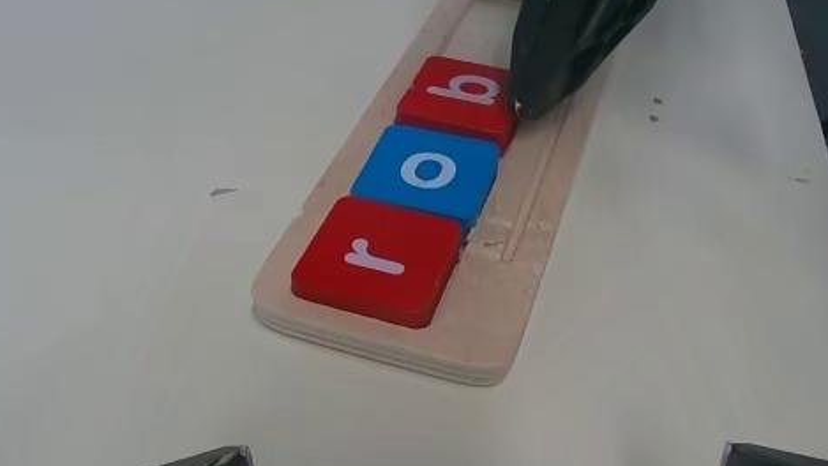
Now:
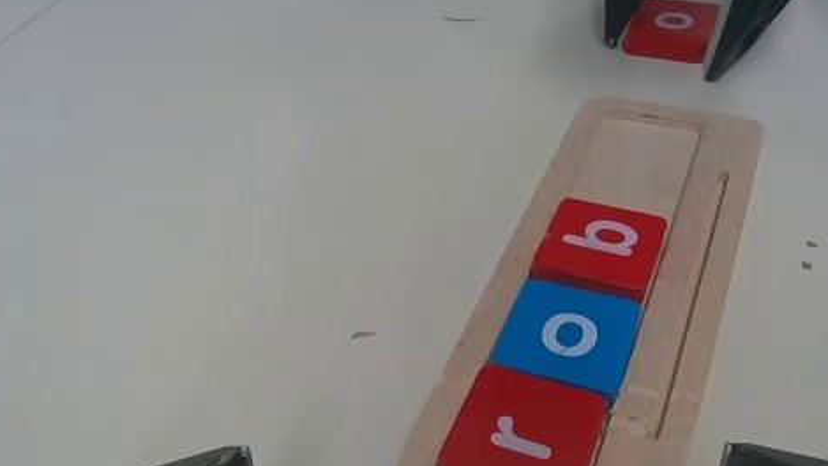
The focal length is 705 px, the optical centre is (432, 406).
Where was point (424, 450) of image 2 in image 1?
[278, 275]
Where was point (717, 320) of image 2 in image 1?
[575, 165]
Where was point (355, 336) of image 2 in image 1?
[215, 192]
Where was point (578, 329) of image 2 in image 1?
[437, 165]
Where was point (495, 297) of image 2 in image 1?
[357, 143]
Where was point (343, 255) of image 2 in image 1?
[206, 113]
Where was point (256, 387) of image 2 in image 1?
[111, 232]
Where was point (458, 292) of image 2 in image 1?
[323, 145]
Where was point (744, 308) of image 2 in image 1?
[601, 158]
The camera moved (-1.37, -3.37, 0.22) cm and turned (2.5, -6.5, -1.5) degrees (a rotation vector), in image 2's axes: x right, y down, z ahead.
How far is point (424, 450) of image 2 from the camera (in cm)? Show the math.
In image 1: (278, 275)
Lens distortion: small
Without the rotation = (278, 275) rotated by (-2.5, 6.5, 1.5) degrees = (364, 306)
Disparity in y = 306 - 450 = -144 px
Pixels from centre = 306 - 406 = -100 px
Depth = (focal length * move down - pixels from centre * move ahead) / disparity = (705 * (-3.37) - (-100) * 0.22) / (-144) = (-2375.85 - (-22)) / (-144) = -2353.85 / (-144) = 16.3 cm
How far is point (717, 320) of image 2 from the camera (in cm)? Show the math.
In image 1: (575, 165)
Lens distortion: small
Without the rotation = (575, 165) rotated by (-2.5, 6.5, 1.5) degrees = (664, 197)
Disparity in y = 197 - 320 = -123 px
Pixels from centre = 197 - 406 = -209 px
Depth = (focal length * move down - pixels from centre * move ahead) / disparity = (705 * (-3.37) - (-209) * 0.22) / (-123) = (-2375.85 - (-45.98)) / (-123) = -2329.87 / (-123) = 18.9 cm
